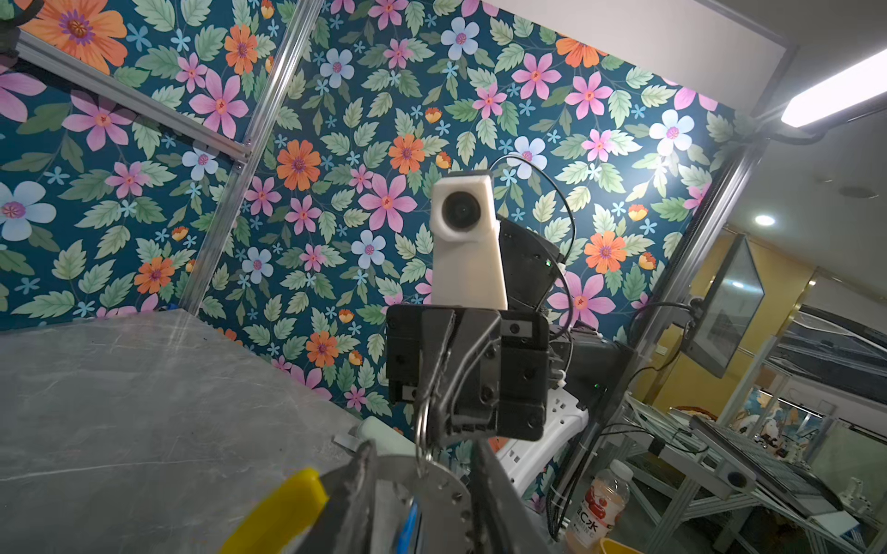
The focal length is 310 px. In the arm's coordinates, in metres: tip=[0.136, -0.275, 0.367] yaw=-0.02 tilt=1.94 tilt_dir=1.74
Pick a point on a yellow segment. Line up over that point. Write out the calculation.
Yellow segment: pixel (288, 512)
Spot straight below the gripper: below the image
Gap right in the image ≈ -0.031 m
Gap up in the image ≈ 0.015 m
Image right, in the arm's axes = (cos(yaw), sin(yaw)) = (cos(-0.02), sin(-0.02)) = (1.000, -0.020)
Image up, in the arm's axes = (-sin(yaw), cos(yaw)) = (0.020, 1.000)
Move = gap right × image right + gap up × image up = -0.031 × (1.000, -0.020) + 0.015 × (0.020, 1.000) = (-0.031, 0.016) m
Goal = tip + move = (0.136, -0.275) + (-0.031, 0.016) = (0.105, -0.259) m
Distance to move = √((-0.031)² + 0.016²) = 0.035 m
Already lined up (within 0.02 m)? 0.035 ≥ 0.02, so no
